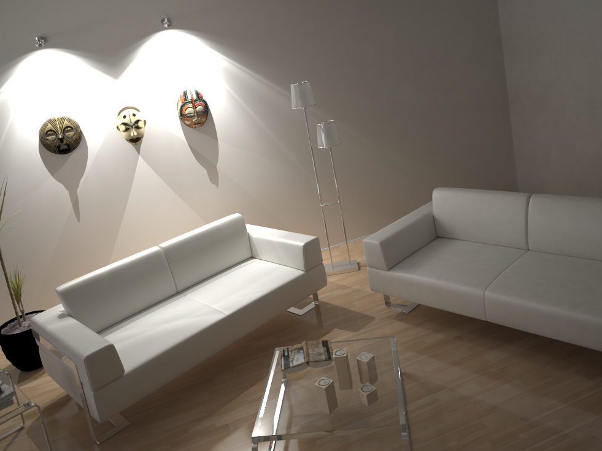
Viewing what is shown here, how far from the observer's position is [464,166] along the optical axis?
5.62 m

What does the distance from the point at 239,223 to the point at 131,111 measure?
1294 millimetres

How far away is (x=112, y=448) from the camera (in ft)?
10.3

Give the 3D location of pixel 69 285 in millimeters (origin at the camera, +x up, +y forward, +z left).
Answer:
(-375, 3495, 1463)

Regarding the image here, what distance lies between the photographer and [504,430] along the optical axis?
2.73 m

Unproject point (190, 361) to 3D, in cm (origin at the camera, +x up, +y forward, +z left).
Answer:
(-80, 335, 66)

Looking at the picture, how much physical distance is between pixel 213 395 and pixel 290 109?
8.40 ft

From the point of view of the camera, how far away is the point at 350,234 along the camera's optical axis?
538 centimetres

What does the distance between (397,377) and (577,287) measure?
44.2 inches

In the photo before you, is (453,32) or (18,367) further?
(453,32)

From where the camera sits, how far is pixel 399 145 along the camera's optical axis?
17.4 feet

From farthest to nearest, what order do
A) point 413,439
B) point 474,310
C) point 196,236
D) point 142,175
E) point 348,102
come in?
point 348,102 → point 142,175 → point 196,236 → point 474,310 → point 413,439

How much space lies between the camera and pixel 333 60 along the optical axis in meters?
4.88

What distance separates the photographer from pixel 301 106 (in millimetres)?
4265

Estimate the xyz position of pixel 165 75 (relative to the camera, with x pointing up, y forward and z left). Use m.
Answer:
(1.27, 4.44, 1.15)

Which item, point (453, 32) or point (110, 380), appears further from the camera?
point (453, 32)

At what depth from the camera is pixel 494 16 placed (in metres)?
5.30

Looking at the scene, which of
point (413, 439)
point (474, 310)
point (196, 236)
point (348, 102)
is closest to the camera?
point (413, 439)

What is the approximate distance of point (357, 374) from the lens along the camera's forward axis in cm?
291

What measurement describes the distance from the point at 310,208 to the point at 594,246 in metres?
2.55

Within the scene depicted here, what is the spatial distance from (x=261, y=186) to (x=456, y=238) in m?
1.86

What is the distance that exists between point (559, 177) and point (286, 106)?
2.78 m

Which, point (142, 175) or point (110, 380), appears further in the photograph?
point (142, 175)
